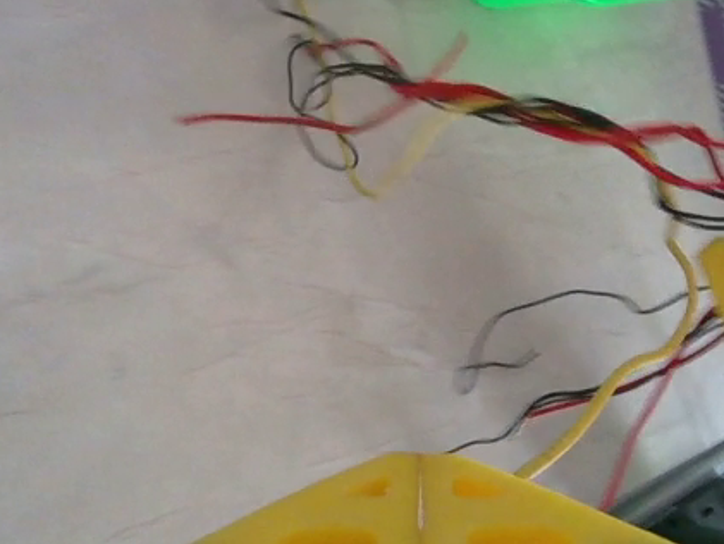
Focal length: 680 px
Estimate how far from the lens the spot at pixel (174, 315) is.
~33.4 cm
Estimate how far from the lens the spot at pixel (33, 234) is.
~30.5 cm
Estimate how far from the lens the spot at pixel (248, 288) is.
~35.6 cm
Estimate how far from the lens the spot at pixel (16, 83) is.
~30.8 cm
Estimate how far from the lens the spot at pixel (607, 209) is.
~52.4 cm
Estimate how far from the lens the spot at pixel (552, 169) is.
~49.4 cm
